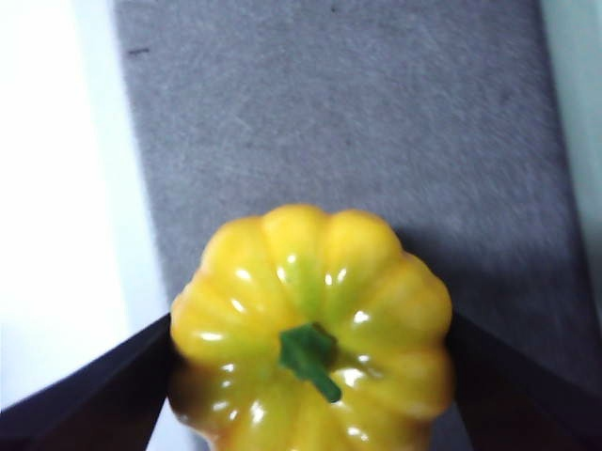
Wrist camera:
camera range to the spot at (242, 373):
9 centimetres
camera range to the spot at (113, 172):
17 centimetres
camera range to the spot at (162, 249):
16 centimetres
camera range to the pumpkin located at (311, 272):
10 centimetres
